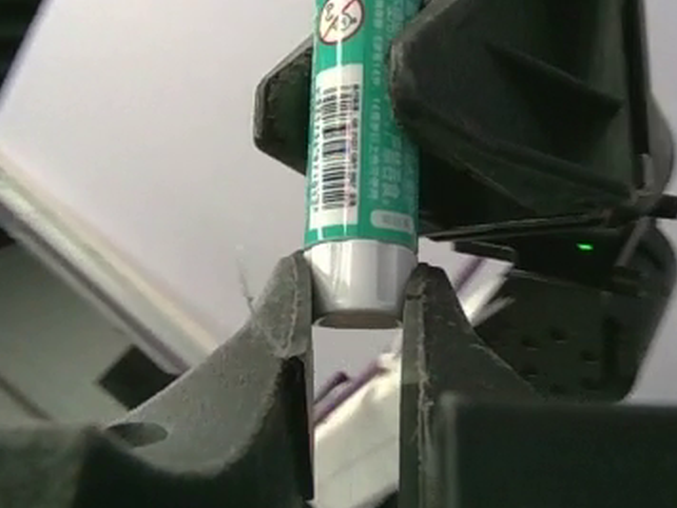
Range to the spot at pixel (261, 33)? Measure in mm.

Its depth is about 776 millimeters.

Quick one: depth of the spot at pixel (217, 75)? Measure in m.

I'd estimate 0.809 meters.

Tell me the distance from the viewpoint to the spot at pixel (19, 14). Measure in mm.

The depth is 3152 millimeters.

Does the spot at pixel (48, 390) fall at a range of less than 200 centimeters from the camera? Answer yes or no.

No.

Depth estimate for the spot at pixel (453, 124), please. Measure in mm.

Around 135 millimeters.

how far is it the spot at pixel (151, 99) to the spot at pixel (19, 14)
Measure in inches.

About 103.3 inches.

